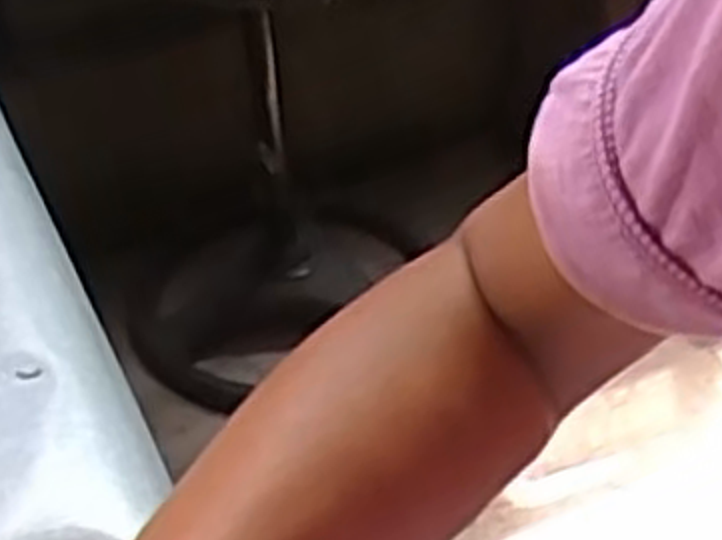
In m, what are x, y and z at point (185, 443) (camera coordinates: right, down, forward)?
(-0.219, 0.213, 1.631)

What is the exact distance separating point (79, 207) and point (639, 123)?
155.9 centimetres

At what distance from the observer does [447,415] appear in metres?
0.342

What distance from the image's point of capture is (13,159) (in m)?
0.601

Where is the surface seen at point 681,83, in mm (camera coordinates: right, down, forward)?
(69, -41, 285)

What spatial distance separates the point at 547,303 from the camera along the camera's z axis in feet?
1.182

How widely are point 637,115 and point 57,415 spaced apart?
0.818ft

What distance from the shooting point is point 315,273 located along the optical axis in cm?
178.2

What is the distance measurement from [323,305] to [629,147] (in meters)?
1.480

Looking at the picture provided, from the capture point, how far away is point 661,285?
1.008ft

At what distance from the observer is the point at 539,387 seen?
1.229 ft

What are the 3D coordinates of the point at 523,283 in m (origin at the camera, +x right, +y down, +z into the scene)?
(0.044, 0.003, 0.361)

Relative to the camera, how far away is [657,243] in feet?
0.997

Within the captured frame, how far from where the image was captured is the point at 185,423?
164.3 centimetres

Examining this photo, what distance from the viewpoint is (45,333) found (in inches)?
19.57
